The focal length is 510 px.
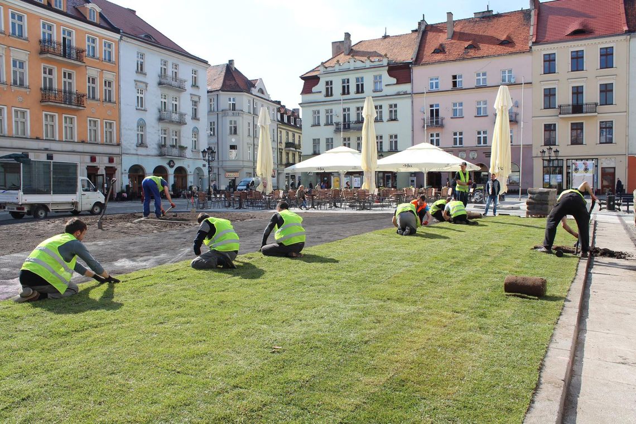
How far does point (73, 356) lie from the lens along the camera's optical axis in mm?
4227

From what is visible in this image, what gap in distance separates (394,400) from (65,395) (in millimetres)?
2257

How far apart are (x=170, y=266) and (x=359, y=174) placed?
42896 millimetres

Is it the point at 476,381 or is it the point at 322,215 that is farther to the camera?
the point at 322,215

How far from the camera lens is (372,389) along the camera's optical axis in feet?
12.1

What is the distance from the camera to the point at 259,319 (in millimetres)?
5285

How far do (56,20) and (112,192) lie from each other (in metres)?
12.5

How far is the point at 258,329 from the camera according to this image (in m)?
4.96

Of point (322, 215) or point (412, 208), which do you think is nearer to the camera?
point (412, 208)

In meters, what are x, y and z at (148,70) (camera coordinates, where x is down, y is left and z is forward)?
(-12.15, 14.54, 44.06)

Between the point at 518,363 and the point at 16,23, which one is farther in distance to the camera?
the point at 16,23

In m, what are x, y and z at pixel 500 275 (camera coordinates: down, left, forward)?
(0.96, -2.75, 7.74)

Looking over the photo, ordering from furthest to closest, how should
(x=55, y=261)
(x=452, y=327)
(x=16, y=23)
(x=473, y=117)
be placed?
(x=473, y=117) → (x=16, y=23) → (x=55, y=261) → (x=452, y=327)

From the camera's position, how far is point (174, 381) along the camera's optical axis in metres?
3.76

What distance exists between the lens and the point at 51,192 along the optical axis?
22609mm

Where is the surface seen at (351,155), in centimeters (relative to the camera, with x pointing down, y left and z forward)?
(-300, -176, 2725)

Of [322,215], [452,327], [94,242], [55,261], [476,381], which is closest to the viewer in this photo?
[476,381]

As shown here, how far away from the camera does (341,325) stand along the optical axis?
16.7 ft

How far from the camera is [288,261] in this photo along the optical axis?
28.7ft

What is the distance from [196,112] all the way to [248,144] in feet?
45.3

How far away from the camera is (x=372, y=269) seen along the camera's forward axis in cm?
810

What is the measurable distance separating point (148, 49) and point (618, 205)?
37362 mm

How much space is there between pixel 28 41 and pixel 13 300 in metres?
34.2
